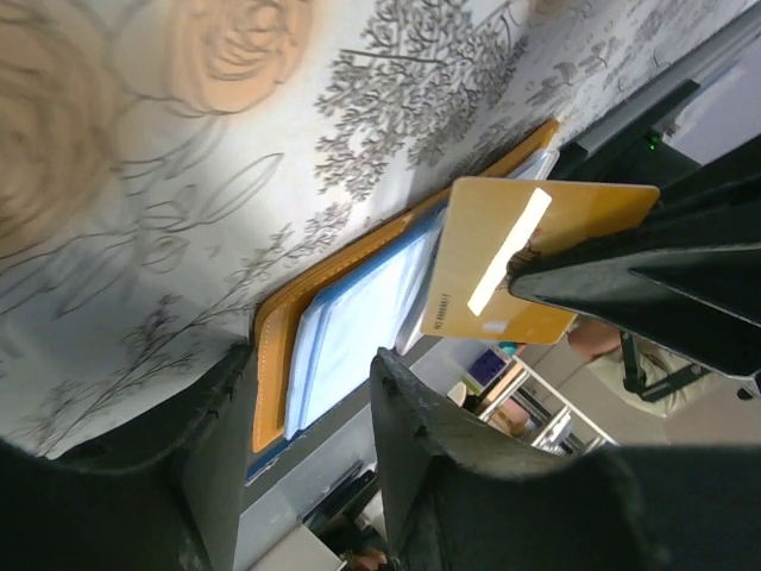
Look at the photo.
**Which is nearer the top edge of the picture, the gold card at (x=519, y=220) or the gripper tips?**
the gold card at (x=519, y=220)

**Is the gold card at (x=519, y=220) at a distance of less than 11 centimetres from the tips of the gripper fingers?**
yes

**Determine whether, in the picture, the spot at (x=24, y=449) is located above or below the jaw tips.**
below

